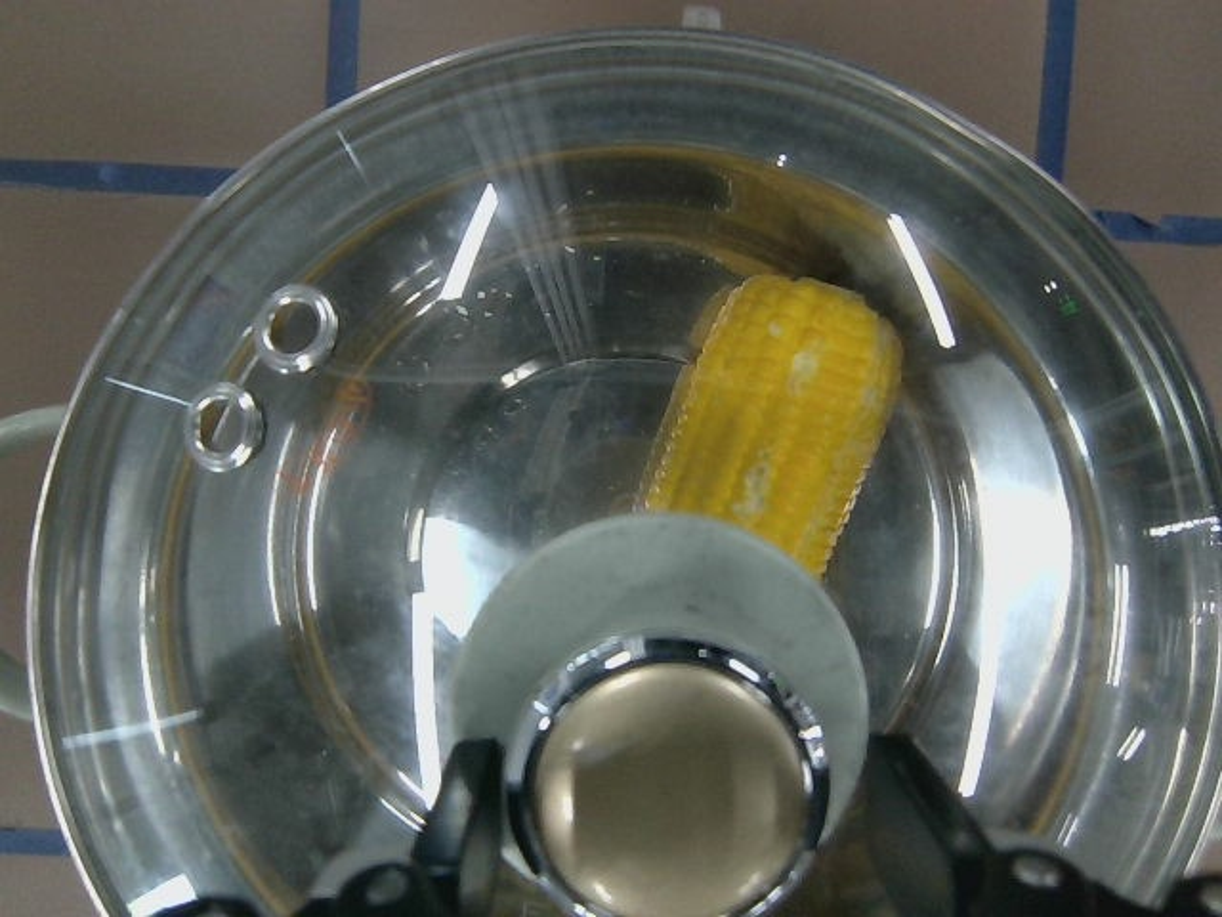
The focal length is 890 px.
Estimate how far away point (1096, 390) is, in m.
0.19
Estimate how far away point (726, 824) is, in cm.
13.0
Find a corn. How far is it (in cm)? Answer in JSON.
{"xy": [774, 425], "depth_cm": 21.5}
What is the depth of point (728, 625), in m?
0.15
